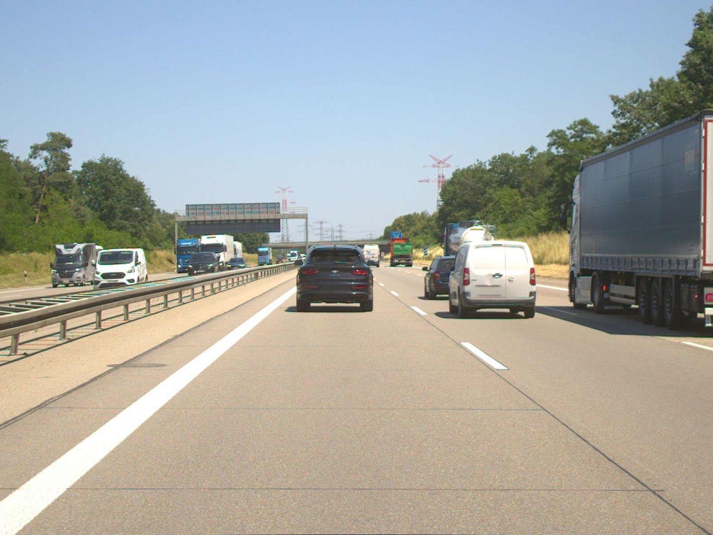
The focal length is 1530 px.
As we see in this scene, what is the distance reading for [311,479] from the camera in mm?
10316

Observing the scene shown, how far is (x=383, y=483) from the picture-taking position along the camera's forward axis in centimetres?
1025

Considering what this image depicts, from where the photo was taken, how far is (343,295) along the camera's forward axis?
3690 cm

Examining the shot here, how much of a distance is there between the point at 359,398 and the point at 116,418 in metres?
3.03

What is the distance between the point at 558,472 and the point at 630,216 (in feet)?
83.7

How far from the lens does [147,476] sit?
10418 mm

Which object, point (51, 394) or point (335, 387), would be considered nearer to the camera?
point (51, 394)

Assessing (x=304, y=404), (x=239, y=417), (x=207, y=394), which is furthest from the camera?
(x=207, y=394)

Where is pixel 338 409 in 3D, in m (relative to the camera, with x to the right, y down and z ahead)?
(-0.17, 1.38, 14.88)

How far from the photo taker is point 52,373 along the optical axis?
19.3m

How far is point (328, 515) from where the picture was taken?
29.3 feet

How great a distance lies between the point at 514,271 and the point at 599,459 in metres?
22.7

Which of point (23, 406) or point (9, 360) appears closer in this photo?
point (23, 406)

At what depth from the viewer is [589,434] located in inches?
516

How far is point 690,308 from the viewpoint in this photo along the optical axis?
29490 millimetres

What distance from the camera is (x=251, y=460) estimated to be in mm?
11225

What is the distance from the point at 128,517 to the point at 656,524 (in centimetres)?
304

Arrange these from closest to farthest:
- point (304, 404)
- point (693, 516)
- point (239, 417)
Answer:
1. point (693, 516)
2. point (239, 417)
3. point (304, 404)

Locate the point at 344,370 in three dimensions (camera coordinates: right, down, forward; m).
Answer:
(-0.15, 1.33, 19.88)

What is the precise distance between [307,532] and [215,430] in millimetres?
4876

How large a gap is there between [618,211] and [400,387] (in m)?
20.3

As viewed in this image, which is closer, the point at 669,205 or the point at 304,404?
the point at 304,404

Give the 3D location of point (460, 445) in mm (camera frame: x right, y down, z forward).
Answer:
(828, 1409, 12211)
